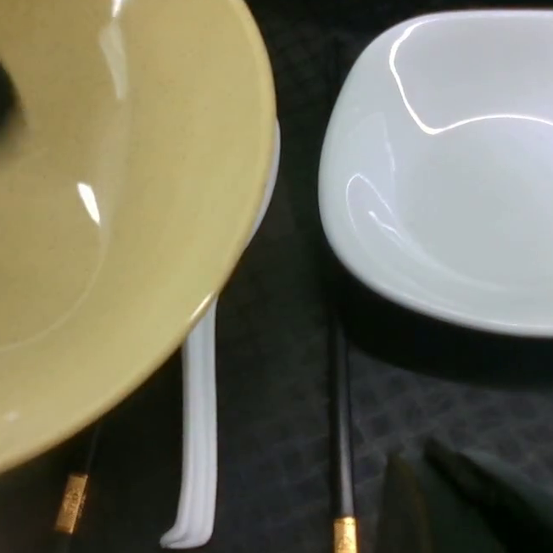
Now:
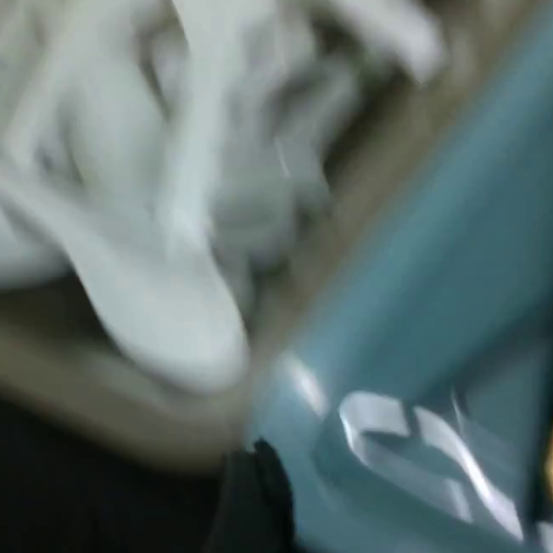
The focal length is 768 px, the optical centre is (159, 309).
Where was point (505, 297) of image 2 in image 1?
out of view
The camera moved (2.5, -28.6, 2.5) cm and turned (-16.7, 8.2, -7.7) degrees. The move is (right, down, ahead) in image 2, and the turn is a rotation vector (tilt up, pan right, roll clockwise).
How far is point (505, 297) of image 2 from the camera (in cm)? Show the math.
In image 1: out of view, so can't triangulate
Depth by eye ≈ 26.7 cm
